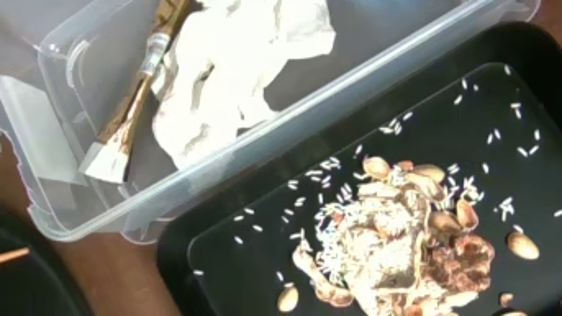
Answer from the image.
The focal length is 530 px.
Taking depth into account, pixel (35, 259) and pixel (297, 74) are 0.24 metres apart.
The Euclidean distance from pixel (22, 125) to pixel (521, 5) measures 0.33 metres.
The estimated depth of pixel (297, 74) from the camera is 0.38 metres.
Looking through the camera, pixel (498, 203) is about 0.35 metres away.
